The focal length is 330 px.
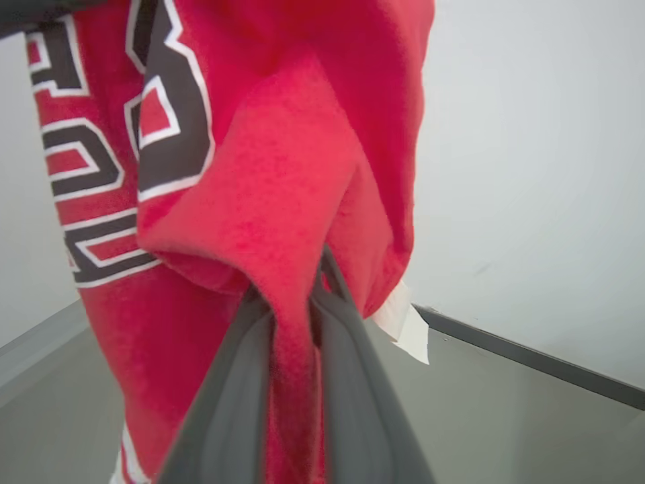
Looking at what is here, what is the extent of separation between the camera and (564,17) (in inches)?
19.36

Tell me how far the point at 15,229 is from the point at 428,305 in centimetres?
86.1

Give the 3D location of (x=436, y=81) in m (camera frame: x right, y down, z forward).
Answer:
(0.189, -0.268, 0.602)

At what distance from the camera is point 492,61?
0.554m

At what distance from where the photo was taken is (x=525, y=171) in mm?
592

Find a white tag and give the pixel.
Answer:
[406, 326]

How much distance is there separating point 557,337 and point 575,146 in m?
0.360

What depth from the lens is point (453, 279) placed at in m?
0.736

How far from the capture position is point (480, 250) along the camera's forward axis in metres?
0.680

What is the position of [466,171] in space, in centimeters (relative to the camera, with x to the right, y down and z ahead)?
(25.4, -12.3, 63.5)

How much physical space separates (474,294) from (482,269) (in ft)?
0.206

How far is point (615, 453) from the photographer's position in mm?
590

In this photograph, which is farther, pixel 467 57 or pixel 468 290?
pixel 468 290

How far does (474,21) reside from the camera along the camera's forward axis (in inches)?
21.39

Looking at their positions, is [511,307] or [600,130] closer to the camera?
[600,130]

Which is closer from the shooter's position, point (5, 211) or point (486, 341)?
point (5, 211)

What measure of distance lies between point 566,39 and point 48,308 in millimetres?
1016

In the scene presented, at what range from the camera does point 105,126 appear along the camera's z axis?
111 millimetres
